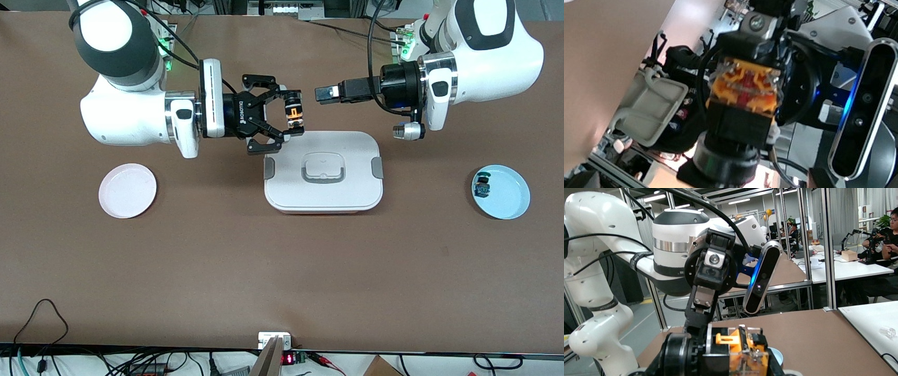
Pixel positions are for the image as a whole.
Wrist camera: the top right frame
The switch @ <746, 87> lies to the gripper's right.
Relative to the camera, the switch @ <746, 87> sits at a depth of 25.3 cm.
